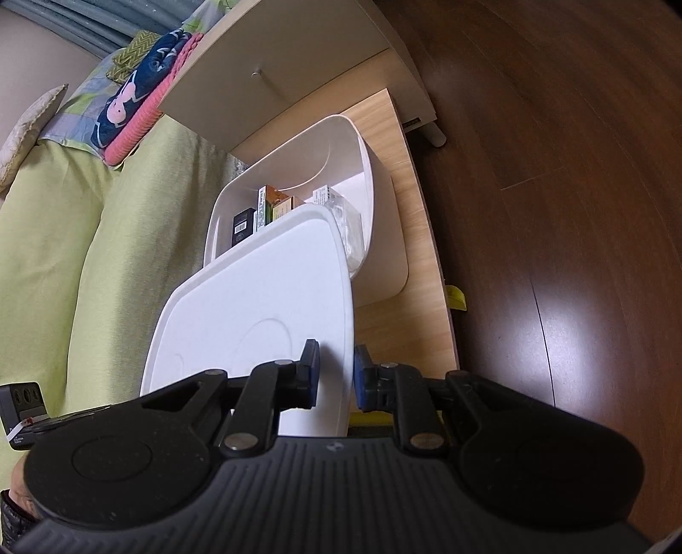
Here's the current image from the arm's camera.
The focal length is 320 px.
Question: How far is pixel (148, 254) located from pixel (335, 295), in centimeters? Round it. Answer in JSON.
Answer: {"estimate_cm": 51}

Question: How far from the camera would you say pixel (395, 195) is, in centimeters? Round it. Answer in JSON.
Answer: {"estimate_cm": 37}

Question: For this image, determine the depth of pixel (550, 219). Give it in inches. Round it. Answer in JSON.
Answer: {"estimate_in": 18}

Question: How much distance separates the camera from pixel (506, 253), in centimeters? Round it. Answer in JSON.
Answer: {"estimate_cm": 49}

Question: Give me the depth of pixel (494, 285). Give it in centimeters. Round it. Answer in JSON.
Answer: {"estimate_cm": 49}

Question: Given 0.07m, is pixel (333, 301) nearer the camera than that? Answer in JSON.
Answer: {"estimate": false}

